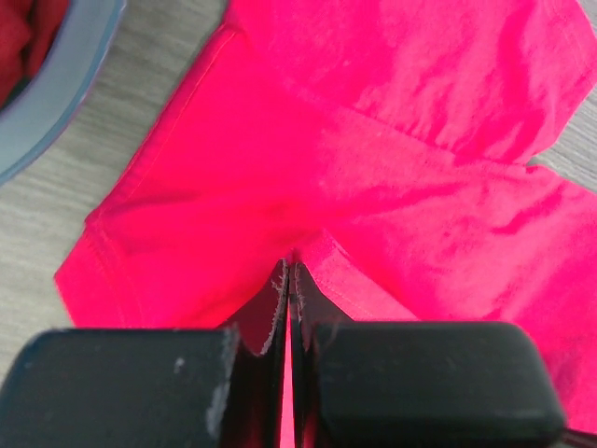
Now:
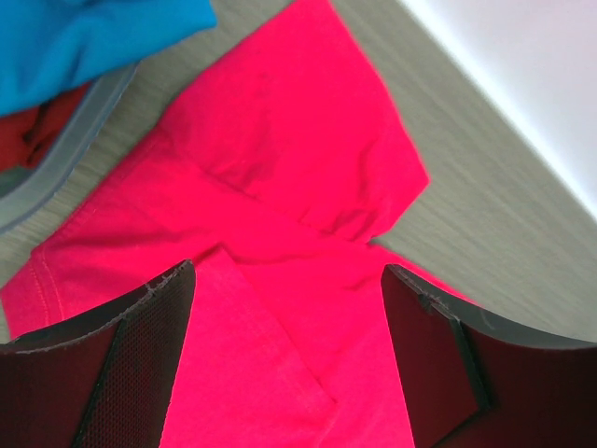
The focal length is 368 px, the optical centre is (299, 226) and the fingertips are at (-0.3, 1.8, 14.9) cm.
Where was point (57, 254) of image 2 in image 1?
[117, 220]
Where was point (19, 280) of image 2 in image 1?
[76, 259]
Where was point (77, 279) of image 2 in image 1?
[146, 251]
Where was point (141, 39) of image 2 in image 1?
out of view
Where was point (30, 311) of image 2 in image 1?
[96, 299]
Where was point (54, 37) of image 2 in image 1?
out of view
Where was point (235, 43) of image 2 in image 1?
out of view
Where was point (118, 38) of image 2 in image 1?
out of view
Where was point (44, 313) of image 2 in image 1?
[114, 300]
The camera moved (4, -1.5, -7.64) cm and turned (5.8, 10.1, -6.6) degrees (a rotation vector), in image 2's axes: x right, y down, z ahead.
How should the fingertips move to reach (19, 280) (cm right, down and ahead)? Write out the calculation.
Same point in image 1: (76, 259)
Lens distortion: small
With the camera's turn undone = (76, 259) rotated by (-5.8, -10.1, 6.6) degrees = (-33, 270)
Disparity in x = -33 - 19 = -52 px
Pixels from centre = -33 - 299 = -332 px
Depth = (focal length · move right - pixels from centre · move ahead) / disparity = (368 · 4 - (-332) · (-7.64)) / (-52) = (1472 - 2536.48) / (-52) = -1064.48 / (-52) = 20.5 cm
Right of the camera ≈ -15.9 cm
Down from the camera ≈ 3.1 cm
Offset = (right, down, depth) - fingertips = (-15.9, 3.1, 20.5) - (-0.3, 1.8, 14.9) = (-15.6, 1.3, 5.6) cm
If I closed now, would that point be between the fingertips? no
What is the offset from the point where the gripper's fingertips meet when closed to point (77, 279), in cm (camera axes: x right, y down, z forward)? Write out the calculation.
Same point in image 1: (146, 251)
Lens distortion: small, but the parallax is too slight for a reliable depth
Depth ≈ 22.3 cm
Right of the camera ≈ -13.6 cm
Down from the camera ≈ 3.3 cm
Offset = (right, down, depth) - fingertips = (-13.6, 3.3, 22.3) - (-0.3, 1.8, 14.9) = (-13.3, 1.5, 7.4) cm
If I closed now, would that point be between the fingertips? no
